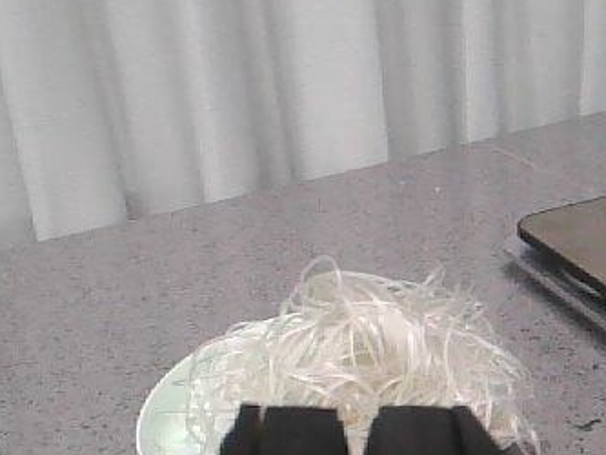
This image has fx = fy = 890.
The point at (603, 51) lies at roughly 88 centimetres from the camera.
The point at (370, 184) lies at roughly 78 centimetres from the camera.
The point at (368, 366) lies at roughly 38 centimetres from the camera.
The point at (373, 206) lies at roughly 73 centimetres from the camera.
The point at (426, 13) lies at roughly 84 centimetres from the camera.
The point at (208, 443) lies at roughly 40 centimetres from the camera.
